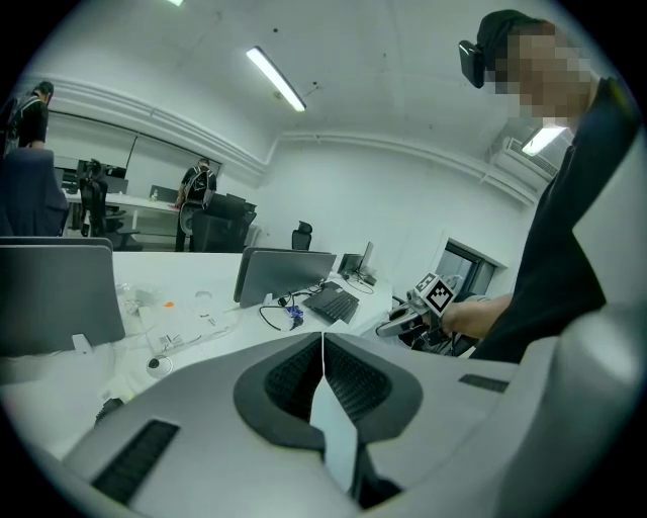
1. Compute the depth of the surface at (x=321, y=217) in camera coordinates. Answer in a sentence.
The surface at (x=321, y=217) is at a depth of 9 feet.
2. I'm wondering how far the surface at (x=321, y=217) is from the surface at (x=416, y=270). Answer in a sentence.
The straight-line distance between the surface at (x=416, y=270) and the surface at (x=321, y=217) is 6 feet.
3. Let me know the depth of the surface at (x=416, y=270). Answer in a sentence.
The estimated depth of the surface at (x=416, y=270) from the camera is 7 feet.
4. Could you check which is nearer to the camera, the surface at (x=362, y=286) or the surface at (x=353, y=375)? Answer in a sentence.
For the surface at (x=362, y=286) versus the surface at (x=353, y=375), closer to the camera is the surface at (x=353, y=375).
